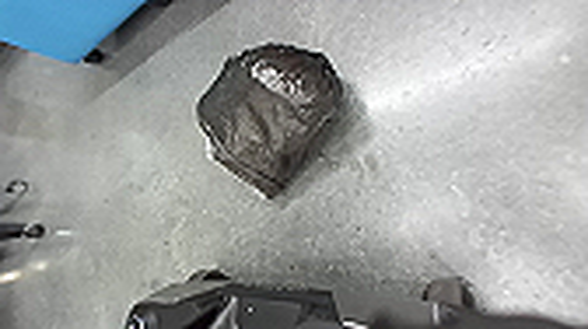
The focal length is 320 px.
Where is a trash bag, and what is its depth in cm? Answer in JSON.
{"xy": [271, 124], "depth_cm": 66.8}
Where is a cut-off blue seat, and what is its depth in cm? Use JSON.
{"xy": [64, 26], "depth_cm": 109.6}
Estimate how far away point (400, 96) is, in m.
0.708
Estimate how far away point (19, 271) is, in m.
1.579
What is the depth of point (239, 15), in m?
0.990
